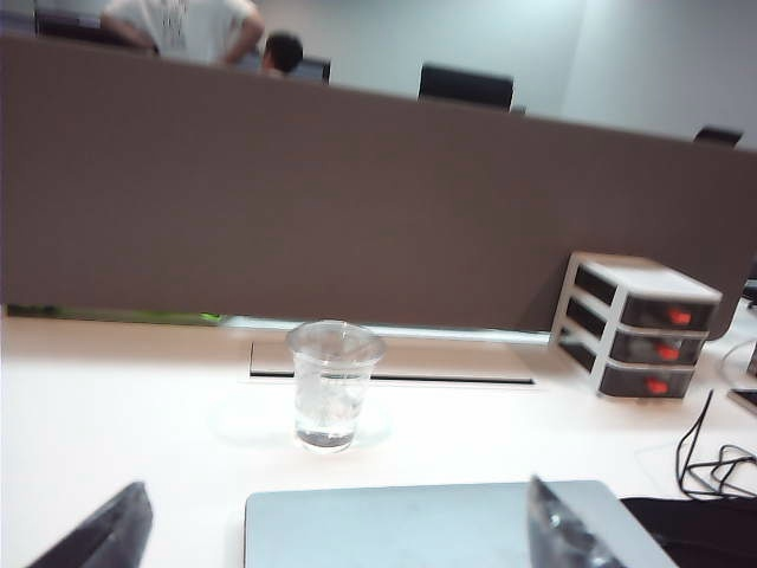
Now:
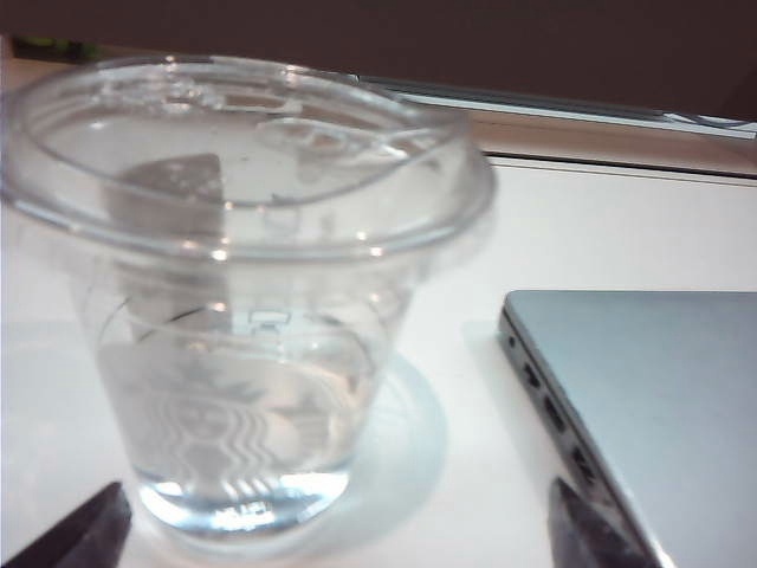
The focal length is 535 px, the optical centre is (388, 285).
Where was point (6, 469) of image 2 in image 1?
out of view
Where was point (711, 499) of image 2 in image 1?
out of view
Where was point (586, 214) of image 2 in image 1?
[368, 425]
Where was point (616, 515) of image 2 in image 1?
out of view
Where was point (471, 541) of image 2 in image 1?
out of view
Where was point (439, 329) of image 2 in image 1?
[216, 517]
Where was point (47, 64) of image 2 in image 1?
[34, 321]
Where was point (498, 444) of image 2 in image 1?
out of view
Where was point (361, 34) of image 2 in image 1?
[250, 293]
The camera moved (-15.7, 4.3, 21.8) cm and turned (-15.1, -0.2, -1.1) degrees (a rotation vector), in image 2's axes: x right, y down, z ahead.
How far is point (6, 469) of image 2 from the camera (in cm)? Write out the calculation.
Match in image 1: out of view, so can't triangulate
Estimated depth: about 14.9 cm
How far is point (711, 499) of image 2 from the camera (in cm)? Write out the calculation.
Match in image 1: out of view, so can't triangulate
Estimated depth: about 15.5 cm
